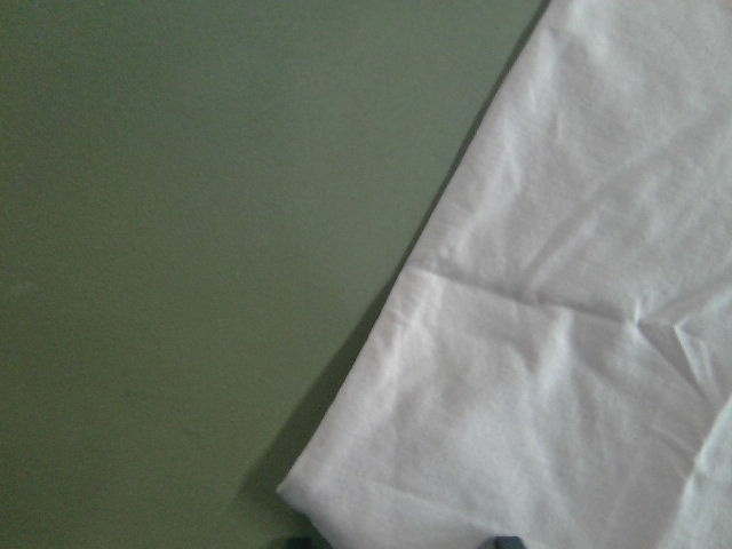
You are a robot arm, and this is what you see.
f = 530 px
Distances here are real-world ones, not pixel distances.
range the point at (114, 303) to the point at (57, 136)	5.1 centimeters.
measured depth of the point at (725, 517)	15.3 centimeters.
line length the point at (725, 517) to the point at (419, 419)	9.4 centimeters.
sensor-to-point at (445, 275) distance	15.3 centimeters.
sensor-to-point at (419, 419) distance	14.9 centimeters.
estimated depth of the point at (57, 136)	15.1 centimeters.
distance the point at (445, 275) to the point at (332, 398)	4.8 centimeters.
the point at (569, 511) z-depth	15.0 centimeters.
